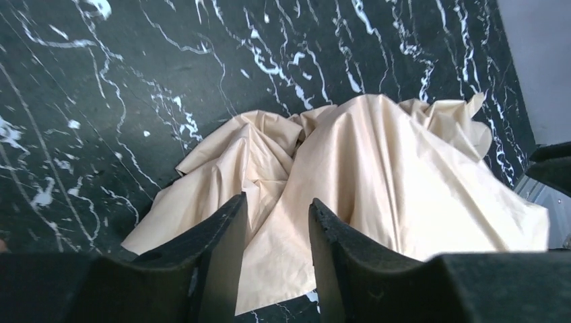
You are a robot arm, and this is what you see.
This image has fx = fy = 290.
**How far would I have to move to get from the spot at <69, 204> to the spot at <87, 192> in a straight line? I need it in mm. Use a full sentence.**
The straight-line distance between the spot at <69, 204> and the spot at <87, 192> is 15 millimeters.

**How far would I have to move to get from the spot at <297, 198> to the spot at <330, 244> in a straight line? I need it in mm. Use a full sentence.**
The straight-line distance between the spot at <297, 198> and the spot at <330, 244> is 133 millimeters.

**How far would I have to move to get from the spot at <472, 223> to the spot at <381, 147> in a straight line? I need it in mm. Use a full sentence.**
The straight-line distance between the spot at <472, 223> and the spot at <381, 147> is 84 millimeters.

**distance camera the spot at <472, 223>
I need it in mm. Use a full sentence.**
Seen from the camera, the spot at <472, 223> lies at a depth of 207 millimeters.

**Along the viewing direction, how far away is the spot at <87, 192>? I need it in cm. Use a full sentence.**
Measured from the camera, the spot at <87, 192> is 21.6 centimeters away.

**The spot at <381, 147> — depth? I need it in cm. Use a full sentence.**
The depth of the spot at <381, 147> is 21.3 centimeters.

